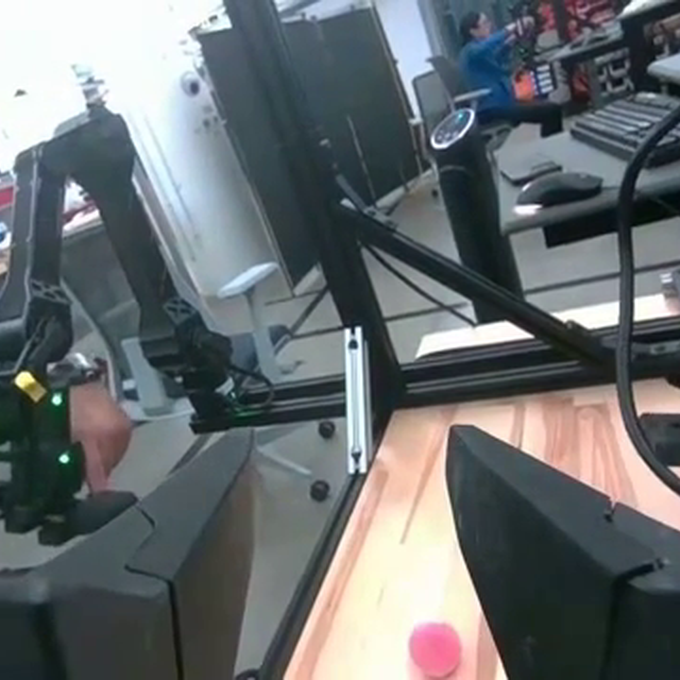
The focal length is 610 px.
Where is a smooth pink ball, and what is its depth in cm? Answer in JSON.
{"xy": [433, 635], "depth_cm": 38.1}
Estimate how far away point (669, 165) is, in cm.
87.6
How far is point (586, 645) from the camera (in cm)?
6.5
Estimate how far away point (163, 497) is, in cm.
7.5
